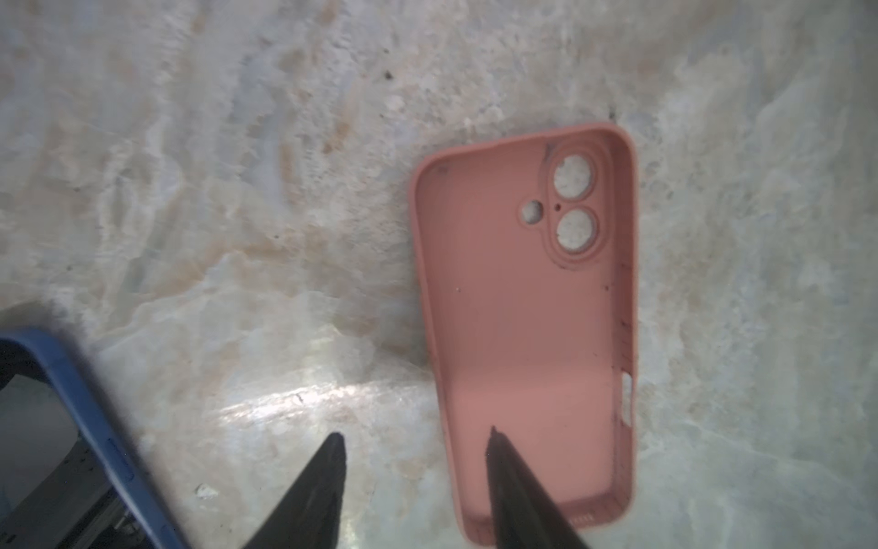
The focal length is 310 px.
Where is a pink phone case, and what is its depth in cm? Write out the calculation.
Pixel: (532, 307)
Edges: (429, 348), (636, 321)
Size in pixels = sqrt((636 - 429)^2 + (348 - 321)^2) = 209 px
Real size: about 7.7 cm
Distance from the camera = focal length * real size / size in pixels = 310 * 7.7 / 209 = 11.4 cm
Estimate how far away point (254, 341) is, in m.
0.12
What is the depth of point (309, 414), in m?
0.12
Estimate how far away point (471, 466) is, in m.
0.13
